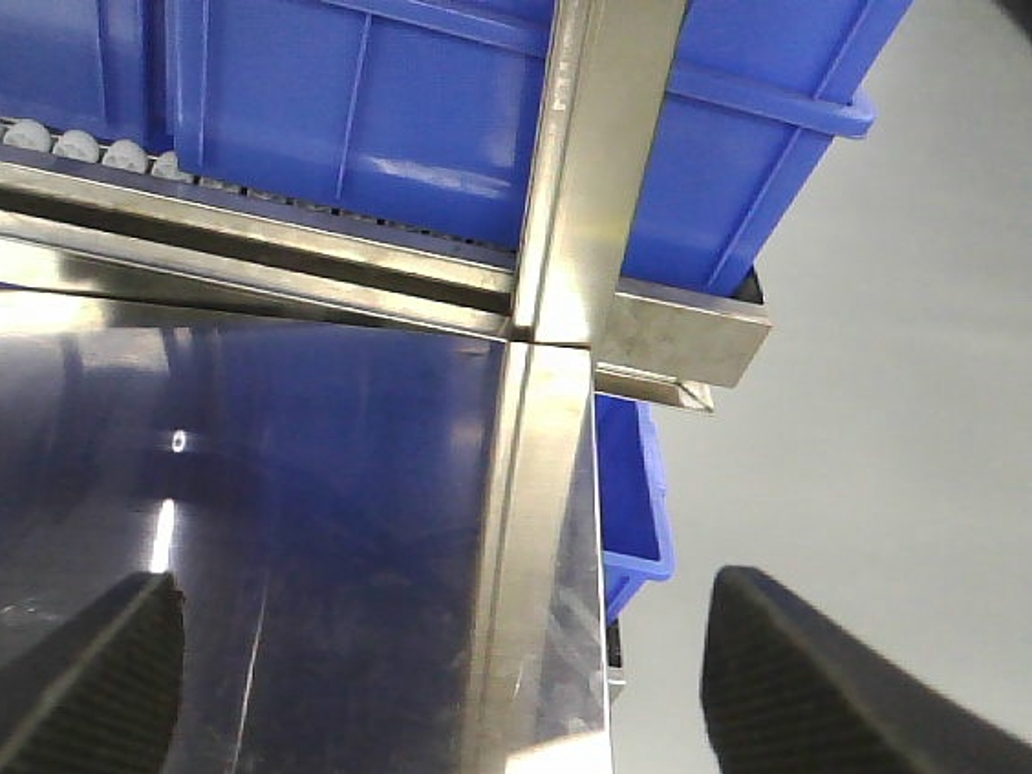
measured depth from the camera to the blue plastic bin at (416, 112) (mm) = 628
